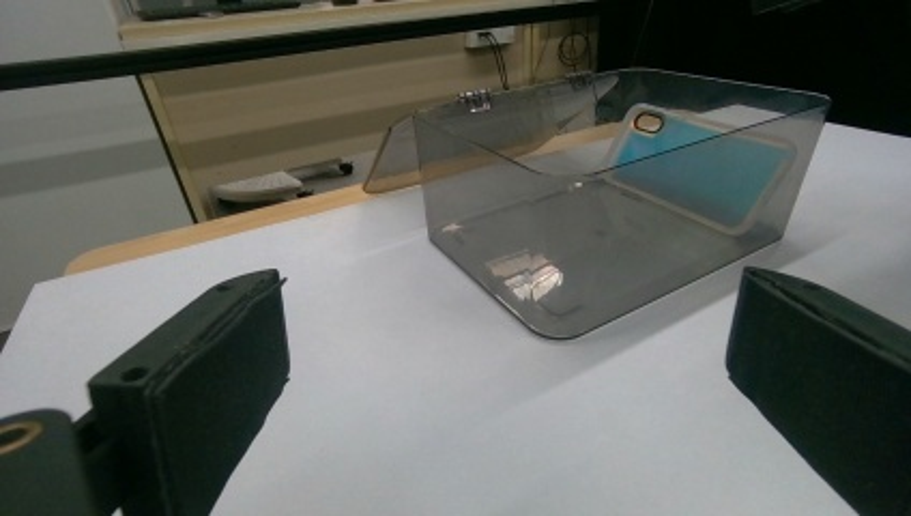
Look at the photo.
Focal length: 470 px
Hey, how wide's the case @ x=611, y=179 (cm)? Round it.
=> 26 cm
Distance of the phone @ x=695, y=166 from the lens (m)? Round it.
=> 0.24 m
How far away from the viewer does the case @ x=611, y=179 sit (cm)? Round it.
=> 22 cm
